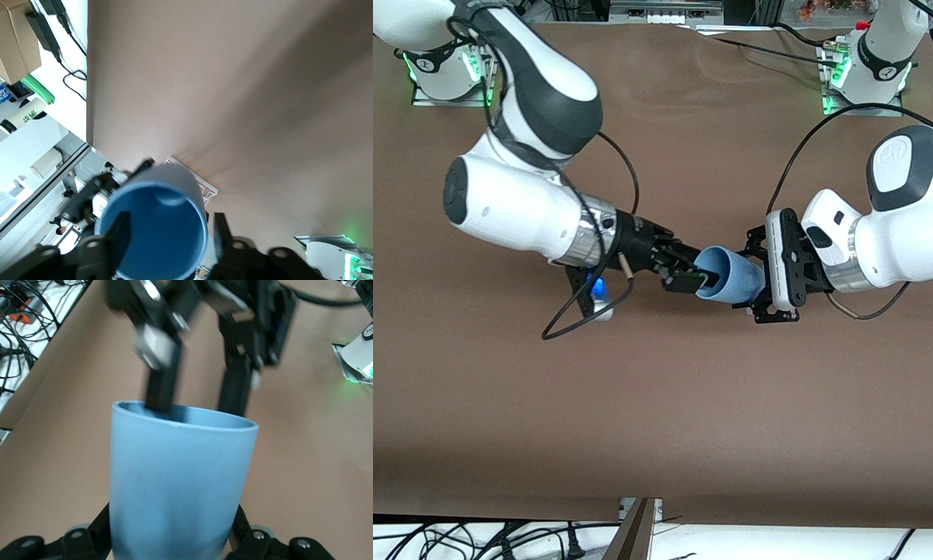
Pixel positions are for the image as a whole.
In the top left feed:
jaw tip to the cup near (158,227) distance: 0.052m
